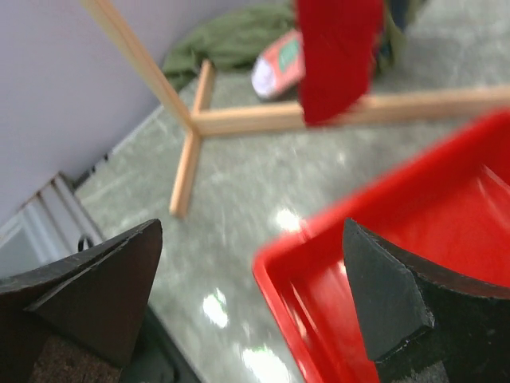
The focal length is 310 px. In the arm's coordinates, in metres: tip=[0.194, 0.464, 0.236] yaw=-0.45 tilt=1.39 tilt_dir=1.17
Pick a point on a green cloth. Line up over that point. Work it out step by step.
Green cloth: pixel (233, 39)
Spot straight below the gripper: (315, 303)
Gap right in the image ~ -0.088 m
Gap up in the image ~ 0.389 m
Image right, in the arm's axes = (cos(yaw), sin(yaw)) = (cos(-0.45), sin(-0.45)) = (0.900, -0.435)
Image up, in the arm's axes = (-sin(yaw), cos(yaw)) = (0.435, 0.900)
Move = gap right * image right + gap up * image up = -0.088 * (0.900, -0.435) + 0.389 * (0.435, 0.900) = (0.090, 0.388) m
New position = tip + move = (0.194, 0.464) + (0.090, 0.388) = (0.284, 0.852) m
Distance to move = sqrt(0.090**2 + 0.388**2) = 0.398 m
Lined up before the move (within 0.02 m)? 0.398 >= 0.02, so no
